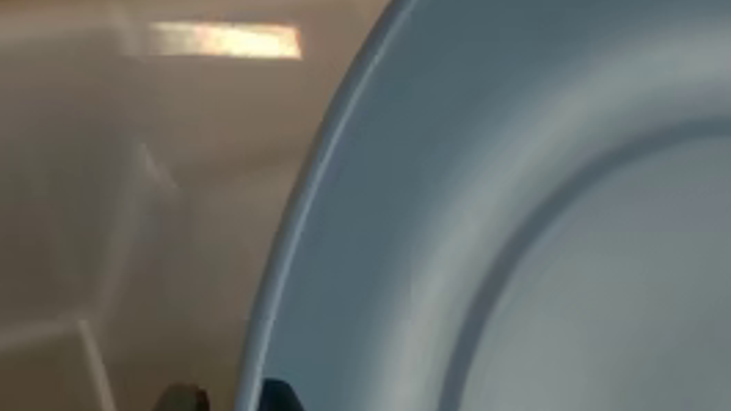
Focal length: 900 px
Query: Quick one: pixel x=657, y=48 or pixel x=51, y=39, which is farther out from the camera?
A. pixel x=657, y=48
B. pixel x=51, y=39
Result: B. pixel x=51, y=39
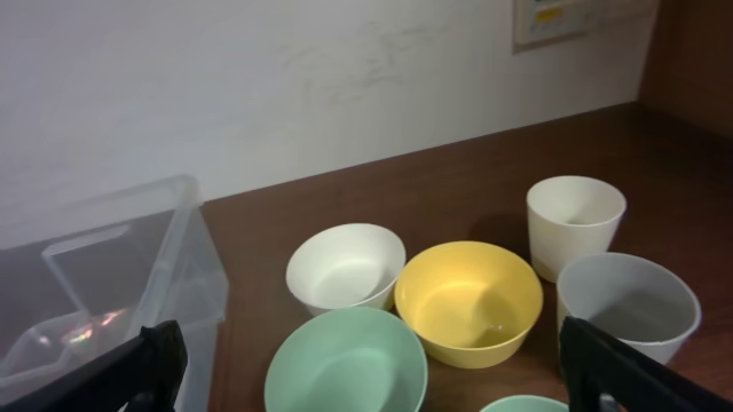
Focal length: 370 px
Query: Quick one: pixel x=578, y=331 or pixel x=296, y=117, which is farther out from the camera?
A. pixel x=296, y=117
B. pixel x=578, y=331
Result: A. pixel x=296, y=117
